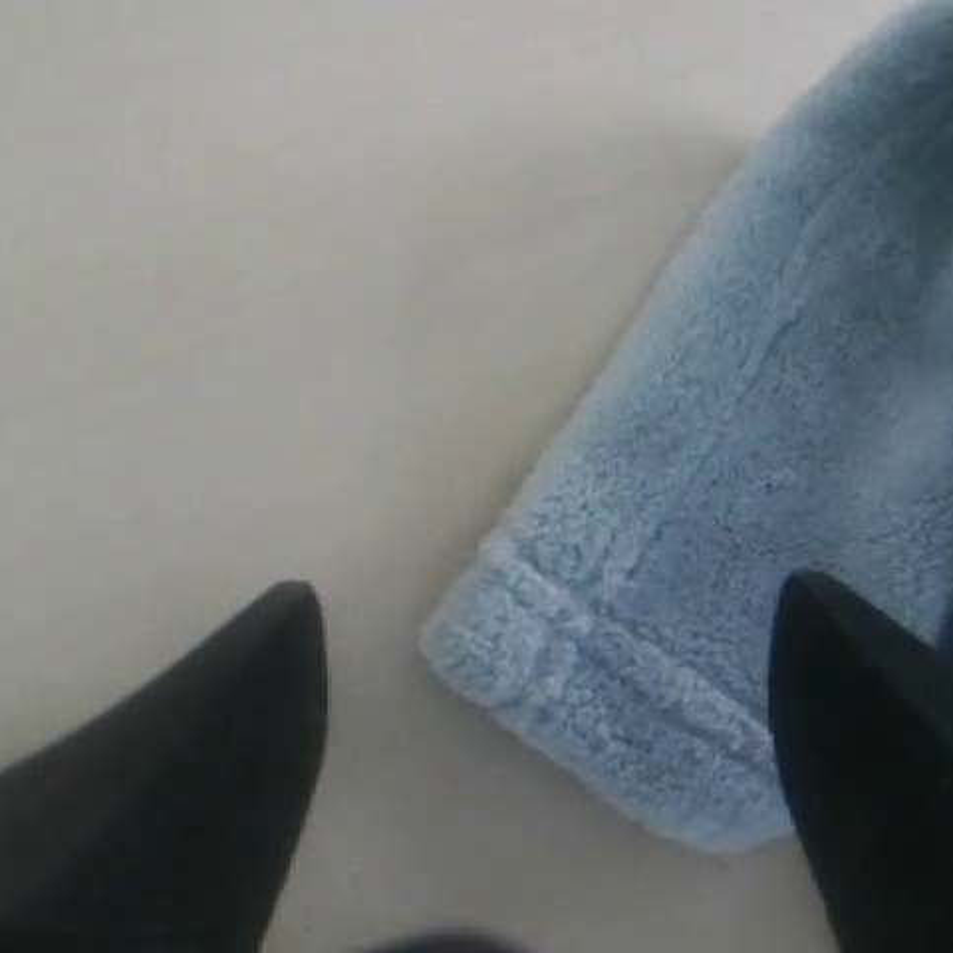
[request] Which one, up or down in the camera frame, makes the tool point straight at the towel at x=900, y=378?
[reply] up
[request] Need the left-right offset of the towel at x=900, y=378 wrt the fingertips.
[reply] right 2.4 inches
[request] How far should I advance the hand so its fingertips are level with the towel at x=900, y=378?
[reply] 2.7 inches
